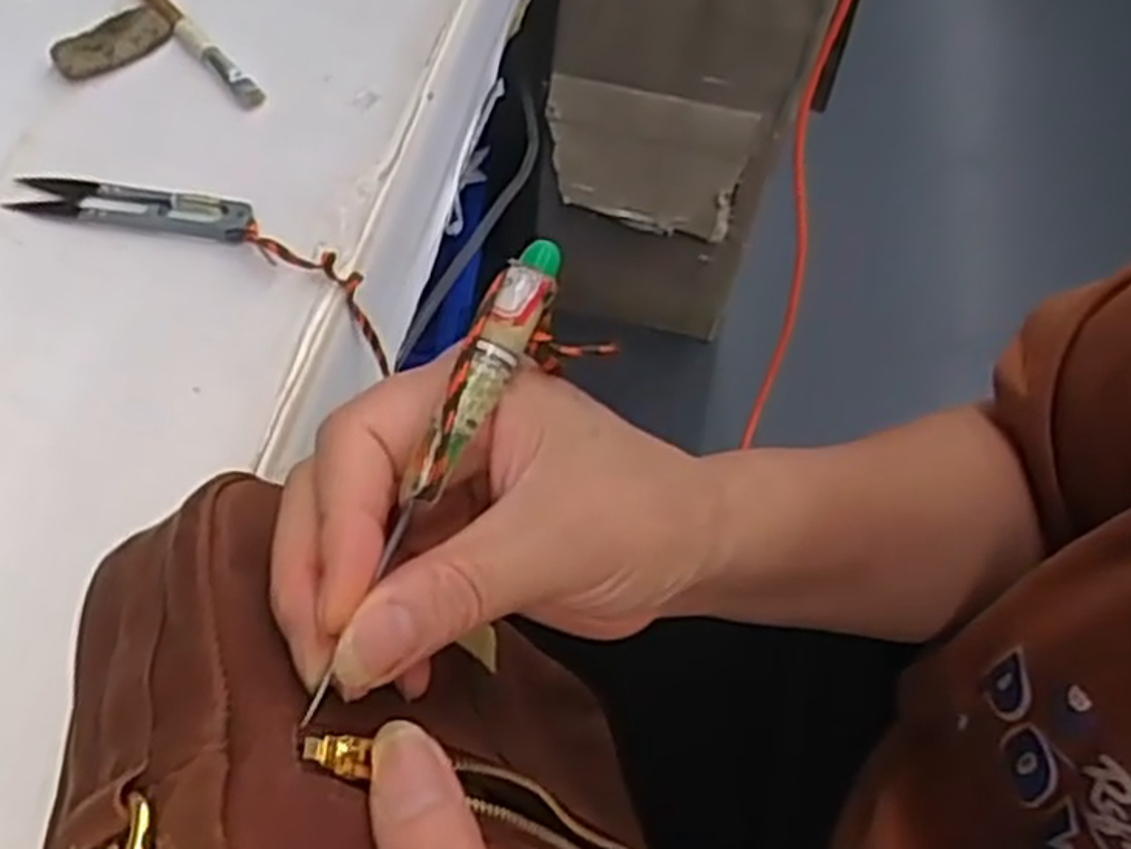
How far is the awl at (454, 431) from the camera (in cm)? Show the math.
Edge pixels: (557, 244), (373, 584)
Real size: about 8.5 cm
Size in pixels = sqrt((557 - 373)^2 + (584 - 244)^2) = 387 px
Focal length: about 1050 px
Depth = focal length * real size / size in pixels = 1050 * 8.5 / 387 = 23.1 cm
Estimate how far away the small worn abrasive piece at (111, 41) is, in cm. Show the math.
Edge pixels: (57, 69), (167, 17)
Real size: about 5.5 cm
Size in pixels = sqrt((167 - 57)^2 + (69 - 17)^2) = 122 px
Depth = focal length * real size / size in pixels = 1050 * 5.5 / 122 = 47.3 cm
